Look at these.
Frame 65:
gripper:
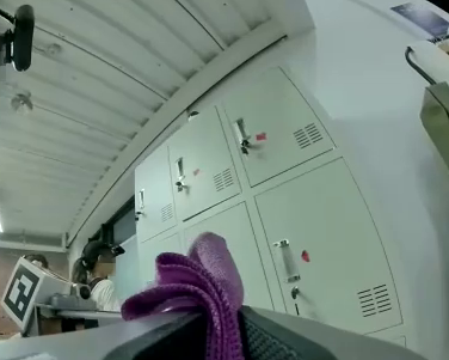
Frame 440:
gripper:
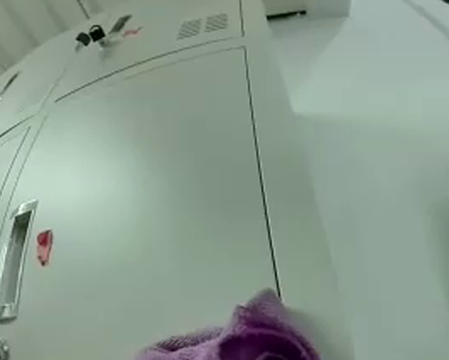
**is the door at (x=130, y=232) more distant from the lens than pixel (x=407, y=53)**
no

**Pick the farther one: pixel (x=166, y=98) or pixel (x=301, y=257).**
pixel (x=166, y=98)

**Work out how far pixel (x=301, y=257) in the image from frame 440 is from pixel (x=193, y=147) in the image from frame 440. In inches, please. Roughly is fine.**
5

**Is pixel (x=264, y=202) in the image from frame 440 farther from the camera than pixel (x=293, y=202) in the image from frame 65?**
no

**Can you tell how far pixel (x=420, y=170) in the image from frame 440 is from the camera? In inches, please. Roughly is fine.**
24

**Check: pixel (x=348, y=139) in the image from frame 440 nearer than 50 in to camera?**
yes

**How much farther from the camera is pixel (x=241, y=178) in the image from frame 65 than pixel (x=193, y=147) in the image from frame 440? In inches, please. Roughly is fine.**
15

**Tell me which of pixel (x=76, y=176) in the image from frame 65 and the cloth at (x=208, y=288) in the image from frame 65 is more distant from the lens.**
pixel (x=76, y=176) in the image from frame 65

